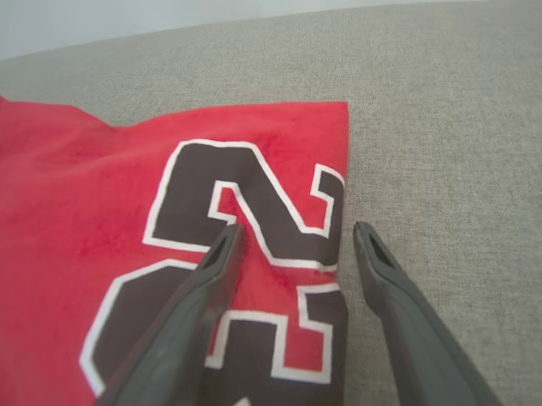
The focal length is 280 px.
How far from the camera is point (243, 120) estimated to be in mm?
133

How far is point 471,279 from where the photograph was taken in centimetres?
9.3

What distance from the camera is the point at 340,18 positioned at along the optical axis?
258 millimetres

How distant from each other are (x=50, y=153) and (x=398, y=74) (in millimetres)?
195

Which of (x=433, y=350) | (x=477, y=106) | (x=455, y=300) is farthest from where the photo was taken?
(x=477, y=106)

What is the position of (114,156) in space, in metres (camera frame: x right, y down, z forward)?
(-0.069, -0.021, 0.134)

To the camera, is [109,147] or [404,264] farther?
[109,147]

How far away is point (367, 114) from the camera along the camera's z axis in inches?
6.15

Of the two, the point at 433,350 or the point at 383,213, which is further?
the point at 383,213

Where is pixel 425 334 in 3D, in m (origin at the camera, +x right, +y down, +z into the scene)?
(0.038, 0.032, 0.061)

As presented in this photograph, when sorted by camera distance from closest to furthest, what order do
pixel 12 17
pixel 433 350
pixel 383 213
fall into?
pixel 433 350 < pixel 383 213 < pixel 12 17

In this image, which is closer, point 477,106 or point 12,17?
point 477,106

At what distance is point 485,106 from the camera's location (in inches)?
5.50

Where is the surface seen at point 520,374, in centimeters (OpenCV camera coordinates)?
(8.0, 5.6, 7.3)

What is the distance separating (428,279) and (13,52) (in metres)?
0.853

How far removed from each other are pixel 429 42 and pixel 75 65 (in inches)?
13.16

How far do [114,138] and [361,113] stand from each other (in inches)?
5.16

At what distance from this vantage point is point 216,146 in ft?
0.402

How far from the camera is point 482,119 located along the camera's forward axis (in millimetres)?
135

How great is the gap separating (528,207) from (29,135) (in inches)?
9.12

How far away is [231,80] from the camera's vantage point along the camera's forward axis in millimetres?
212

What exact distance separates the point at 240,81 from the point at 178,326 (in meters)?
0.182

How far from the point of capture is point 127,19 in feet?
1.704
